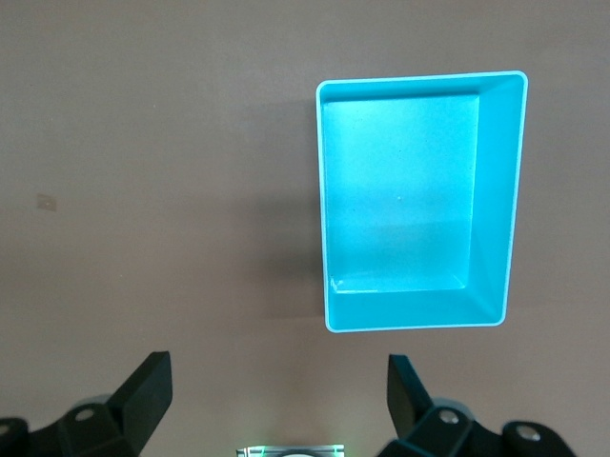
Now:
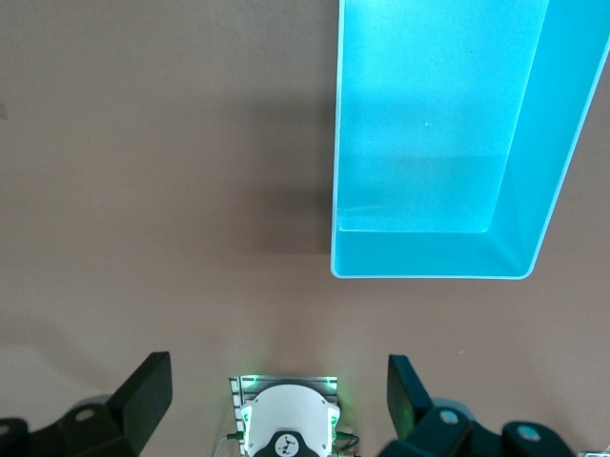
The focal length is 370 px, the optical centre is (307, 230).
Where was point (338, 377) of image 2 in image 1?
[345, 445]
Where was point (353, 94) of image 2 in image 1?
[334, 178]
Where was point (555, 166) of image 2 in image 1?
[504, 224]
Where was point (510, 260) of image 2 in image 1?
[486, 309]
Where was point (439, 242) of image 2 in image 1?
[423, 298]
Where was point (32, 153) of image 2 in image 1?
[71, 238]
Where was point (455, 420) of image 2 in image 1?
on the gripper
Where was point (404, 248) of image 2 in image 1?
[391, 305]
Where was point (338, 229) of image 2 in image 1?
[331, 290]
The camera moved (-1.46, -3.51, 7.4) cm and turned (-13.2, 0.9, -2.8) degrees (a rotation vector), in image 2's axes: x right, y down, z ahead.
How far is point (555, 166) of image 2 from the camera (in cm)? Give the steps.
In image 1: (504, 224)
Lens distortion: small
Without the rotation = (504, 224) rotated by (13.2, -0.9, 2.8) degrees = (504, 147)
Parallax in x = 504 - 555 = -51 px
Pixels from centre = 504 - 307 = 197 px
Depth = (focal length * move right - pixels from centre * move ahead) / parallax = (370 * (-1.46) - 197 * 7.4) / (-51) = (-540.2 - 1457.8) / (-51) = -1998 / (-51) = 39.2 cm
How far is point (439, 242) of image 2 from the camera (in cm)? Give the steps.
In image 1: (423, 298)
Lens distortion: small
Without the rotation = (423, 298) rotated by (13.2, -0.9, 2.8) degrees = (413, 217)
Parallax in x = 413 - 439 = -26 px
Pixels from centre = 413 - 307 = 106 px
Depth = (focal length * move right - pixels from centre * move ahead) / parallax = (370 * (-1.46) - 106 * 7.4) / (-26) = (-540.2 - 784.4) / (-26) = -1324.6 / (-26) = 50.9 cm
